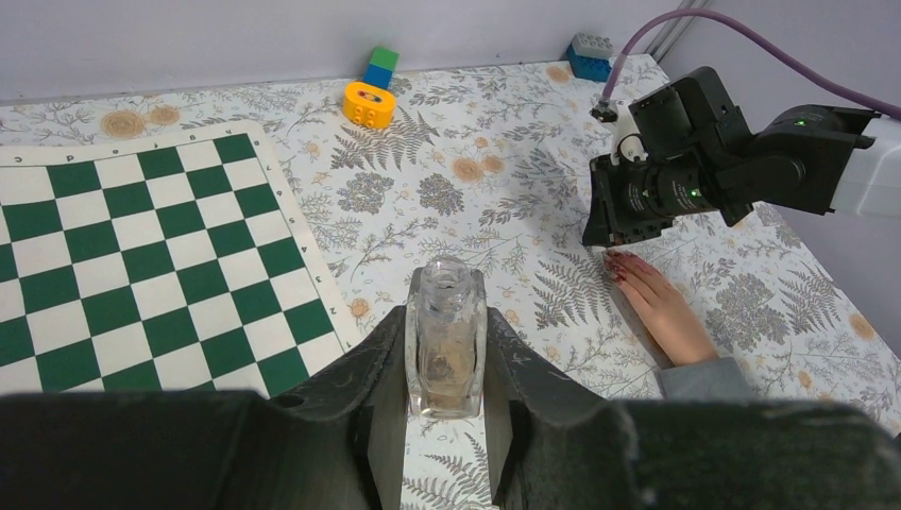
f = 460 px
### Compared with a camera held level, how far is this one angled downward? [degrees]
Approx. 56 deg

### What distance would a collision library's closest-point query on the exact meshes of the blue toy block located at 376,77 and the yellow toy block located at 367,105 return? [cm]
Approx. 1.8 cm

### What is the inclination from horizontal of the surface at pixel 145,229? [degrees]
Approx. 0 deg

